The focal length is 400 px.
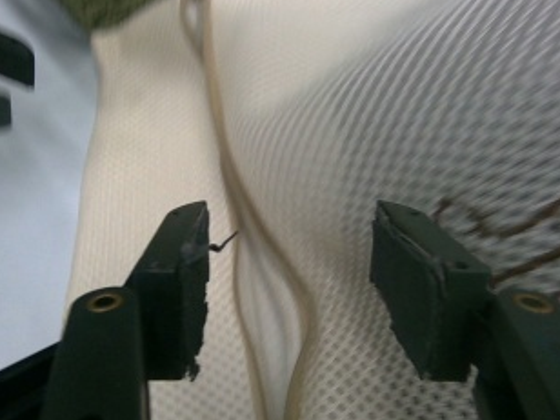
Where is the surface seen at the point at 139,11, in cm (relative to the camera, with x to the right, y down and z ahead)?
(-8.6, -12.1, 23.5)

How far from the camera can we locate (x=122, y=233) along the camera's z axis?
0.18m

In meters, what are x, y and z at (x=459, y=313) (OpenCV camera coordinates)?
(0.032, 0.019, 0.072)

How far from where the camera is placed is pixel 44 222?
0.20 meters

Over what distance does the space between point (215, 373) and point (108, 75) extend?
178mm

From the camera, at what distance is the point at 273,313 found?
0.16 m

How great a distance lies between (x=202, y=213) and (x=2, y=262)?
0.531ft

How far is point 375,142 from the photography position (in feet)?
0.49

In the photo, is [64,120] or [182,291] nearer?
[182,291]

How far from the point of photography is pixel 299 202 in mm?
164

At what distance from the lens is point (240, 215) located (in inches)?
7.11

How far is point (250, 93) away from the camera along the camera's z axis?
19.3 centimetres

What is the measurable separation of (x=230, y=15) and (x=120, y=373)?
0.672ft

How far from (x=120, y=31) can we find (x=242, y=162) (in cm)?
12.7

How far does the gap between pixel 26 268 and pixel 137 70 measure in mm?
124

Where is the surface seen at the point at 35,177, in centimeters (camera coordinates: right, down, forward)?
(-14.0, -1.9, 21.7)

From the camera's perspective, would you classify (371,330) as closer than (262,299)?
Yes

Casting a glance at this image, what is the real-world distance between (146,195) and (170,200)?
0.01 metres

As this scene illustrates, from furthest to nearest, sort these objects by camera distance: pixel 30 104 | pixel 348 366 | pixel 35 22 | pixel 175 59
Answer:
pixel 35 22 > pixel 30 104 > pixel 175 59 > pixel 348 366

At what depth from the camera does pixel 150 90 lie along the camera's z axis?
8.66 inches

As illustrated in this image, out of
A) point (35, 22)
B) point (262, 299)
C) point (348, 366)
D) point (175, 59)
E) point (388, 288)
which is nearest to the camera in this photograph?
point (388, 288)

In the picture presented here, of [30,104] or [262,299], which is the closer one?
[262,299]

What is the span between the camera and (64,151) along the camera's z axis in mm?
223
